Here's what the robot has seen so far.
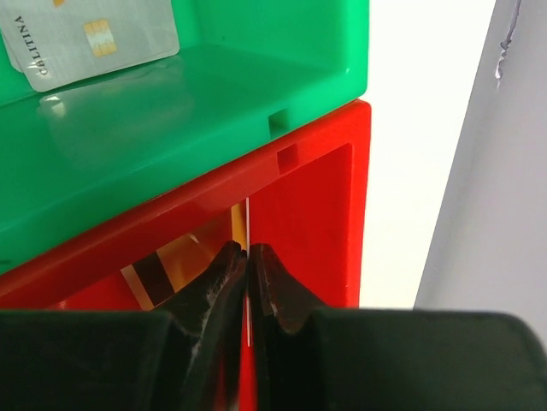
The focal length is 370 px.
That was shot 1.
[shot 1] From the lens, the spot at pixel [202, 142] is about 83 mm away.
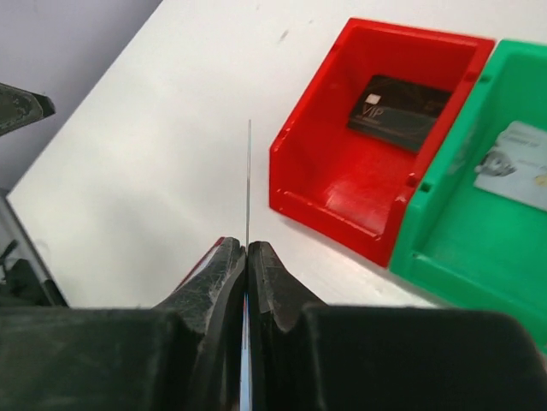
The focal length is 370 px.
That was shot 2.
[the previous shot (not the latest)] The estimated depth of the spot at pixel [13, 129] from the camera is 99 mm.
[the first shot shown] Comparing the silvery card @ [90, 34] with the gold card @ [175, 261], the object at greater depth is the gold card.
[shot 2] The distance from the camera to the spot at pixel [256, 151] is 414 mm.
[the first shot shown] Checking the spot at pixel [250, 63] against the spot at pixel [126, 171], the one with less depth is the spot at pixel [126, 171].
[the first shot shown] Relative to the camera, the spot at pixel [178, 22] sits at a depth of 136 mm.
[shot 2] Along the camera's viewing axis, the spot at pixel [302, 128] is 323 mm out.
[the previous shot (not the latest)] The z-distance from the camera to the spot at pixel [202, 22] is 137 mm.
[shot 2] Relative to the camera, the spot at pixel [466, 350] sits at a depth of 33 mm.
